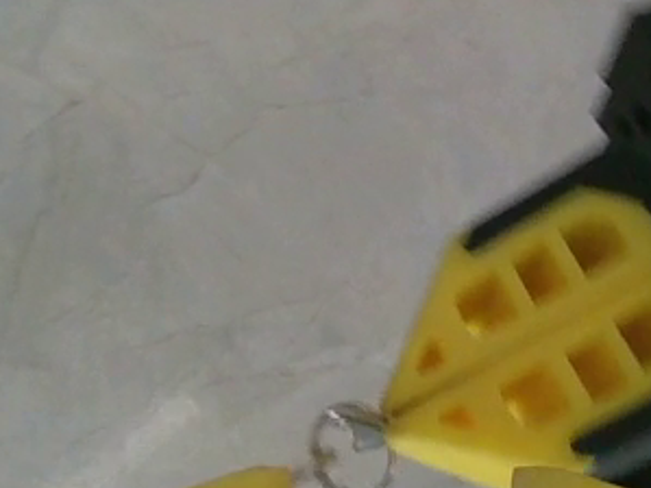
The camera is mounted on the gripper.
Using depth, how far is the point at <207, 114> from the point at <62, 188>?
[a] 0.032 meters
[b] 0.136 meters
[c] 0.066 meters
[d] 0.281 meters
[c]
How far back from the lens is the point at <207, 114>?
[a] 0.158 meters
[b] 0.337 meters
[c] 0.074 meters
[b]
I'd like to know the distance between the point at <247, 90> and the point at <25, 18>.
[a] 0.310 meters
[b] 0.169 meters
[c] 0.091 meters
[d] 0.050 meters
[c]
